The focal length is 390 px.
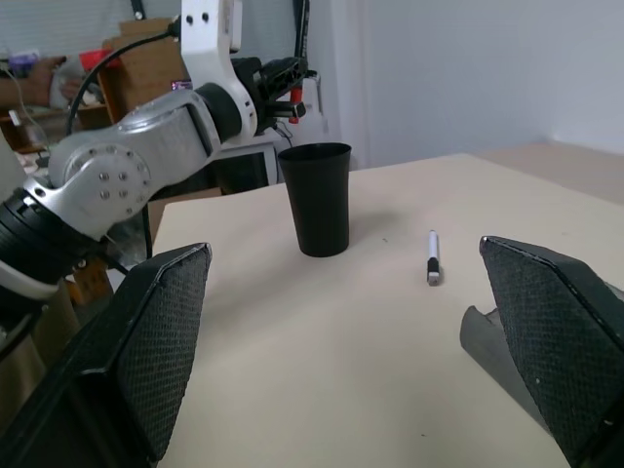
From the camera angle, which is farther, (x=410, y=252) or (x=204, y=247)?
(x=410, y=252)

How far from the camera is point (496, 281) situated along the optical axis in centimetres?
9.4

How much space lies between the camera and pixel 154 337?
6.7cm

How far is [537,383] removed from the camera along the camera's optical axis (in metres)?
0.076

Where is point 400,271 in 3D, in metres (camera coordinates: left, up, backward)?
(-0.090, -0.037, -0.372)

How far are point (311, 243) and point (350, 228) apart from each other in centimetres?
7.7

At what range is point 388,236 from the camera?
0.444 meters

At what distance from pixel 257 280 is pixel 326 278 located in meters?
0.069

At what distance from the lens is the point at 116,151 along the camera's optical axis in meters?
0.242

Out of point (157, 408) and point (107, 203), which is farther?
point (107, 203)

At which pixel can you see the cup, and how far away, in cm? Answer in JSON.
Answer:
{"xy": [316, 198], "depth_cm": 38.7}

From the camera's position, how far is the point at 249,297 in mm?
360

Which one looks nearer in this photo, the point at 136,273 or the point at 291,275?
the point at 136,273

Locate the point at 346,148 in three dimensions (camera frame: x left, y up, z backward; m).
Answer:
(-0.041, 0.090, -0.404)

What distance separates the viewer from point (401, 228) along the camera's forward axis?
0.458m

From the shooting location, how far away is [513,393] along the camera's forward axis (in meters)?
0.228

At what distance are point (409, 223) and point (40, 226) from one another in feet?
1.222

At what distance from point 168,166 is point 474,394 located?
251 mm
